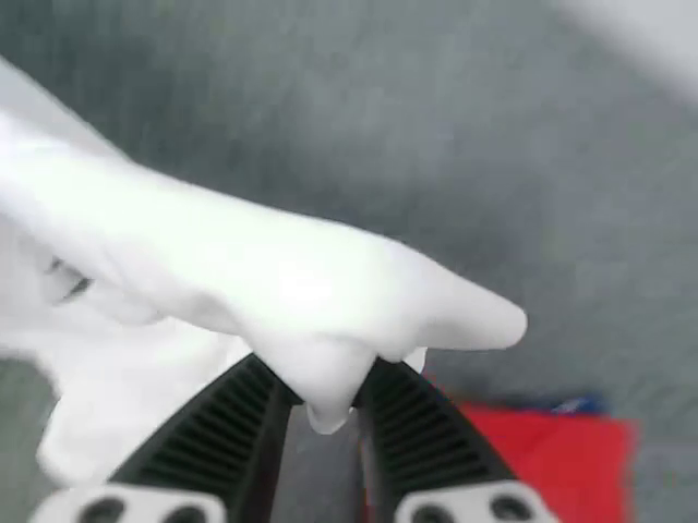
what depth is the point at (584, 439) at
A: 34.4 cm
B: 22.0 cm
C: 53.9 cm
A: 34.4 cm
depth check: the point at (129, 131) vs the point at (659, 68), which is farther
A: the point at (129, 131)
B: the point at (659, 68)
B: the point at (659, 68)
Depth estimate for the point at (652, 111), please.
A: 18.6 cm
B: 28.2 cm
C: 12.2 cm
D: 42.7 cm
D: 42.7 cm
Need depth of the point at (611, 48) from the camera.
A: 41.7 cm
B: 83.7 cm
C: 167.9 cm
A: 41.7 cm
What depth would a depth sensor at the camera report for the point at (627, 319)?
A: 85.2 cm
B: 40.3 cm
B: 40.3 cm
How far into the scene is the point at (576, 218), counting from the camera?
A: 367.1 cm
B: 39.8 cm
C: 83.4 cm
D: 175.0 cm
B: 39.8 cm
What's the spatial distance between the point at (659, 68) and the point at (627, 319)?
A: 37.4 cm
B: 21.9 cm
B: 21.9 cm
How much distance lies between the point at (584, 439) and the point at (129, 131), point to point?
A: 18.1 cm
B: 74.0 cm
C: 36.6 cm
D: 149.7 cm
C: 36.6 cm
